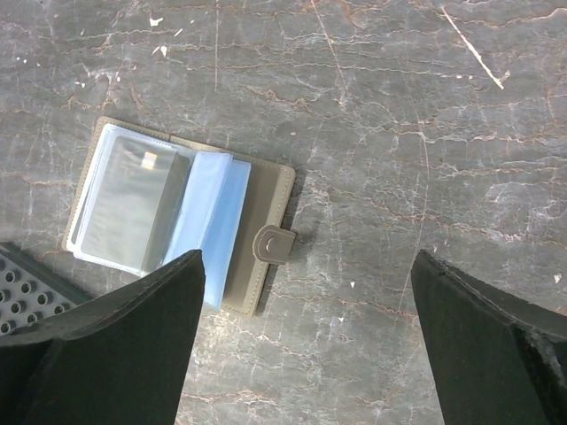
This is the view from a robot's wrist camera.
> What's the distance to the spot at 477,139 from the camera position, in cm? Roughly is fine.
23
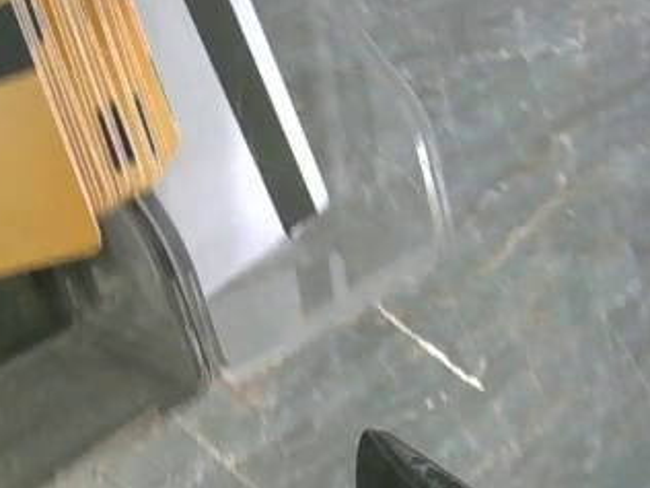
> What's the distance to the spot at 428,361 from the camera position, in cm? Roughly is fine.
34
